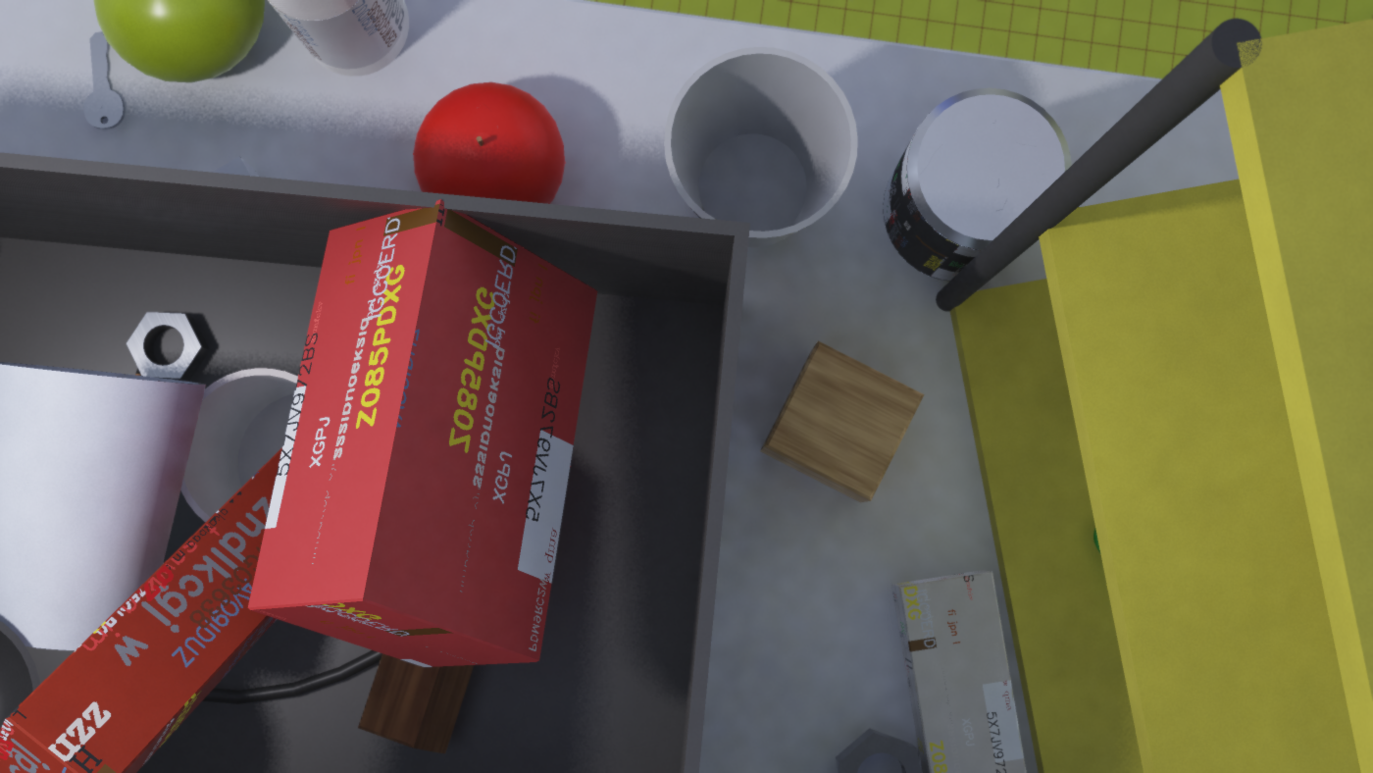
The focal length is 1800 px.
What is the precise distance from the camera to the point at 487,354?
0.700m

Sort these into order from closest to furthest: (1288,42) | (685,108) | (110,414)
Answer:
(1288,42), (110,414), (685,108)

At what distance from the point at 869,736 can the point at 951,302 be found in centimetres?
21.5

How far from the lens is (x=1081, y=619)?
34.63 inches

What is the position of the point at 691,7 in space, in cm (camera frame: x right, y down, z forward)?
(0.5, -38.3, 181.9)

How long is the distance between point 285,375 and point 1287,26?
1.333m

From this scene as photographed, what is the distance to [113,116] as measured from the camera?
91.5cm

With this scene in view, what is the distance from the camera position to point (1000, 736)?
2.823 ft

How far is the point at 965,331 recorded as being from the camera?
2.923 feet

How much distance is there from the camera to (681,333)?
0.906m

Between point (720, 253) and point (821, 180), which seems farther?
point (821, 180)

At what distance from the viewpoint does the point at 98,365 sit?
90.5 centimetres

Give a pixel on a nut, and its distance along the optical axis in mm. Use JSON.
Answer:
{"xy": [148, 336], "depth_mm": 894}

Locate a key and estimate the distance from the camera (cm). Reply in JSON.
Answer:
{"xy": [103, 91], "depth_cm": 91.6}

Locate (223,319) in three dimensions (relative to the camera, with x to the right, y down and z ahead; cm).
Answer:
(-23.4, -3.4, 90.7)

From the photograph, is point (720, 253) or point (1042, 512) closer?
point (720, 253)

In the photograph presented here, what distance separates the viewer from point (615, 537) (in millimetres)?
898

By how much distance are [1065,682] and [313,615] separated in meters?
0.389

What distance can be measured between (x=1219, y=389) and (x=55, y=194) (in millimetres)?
474
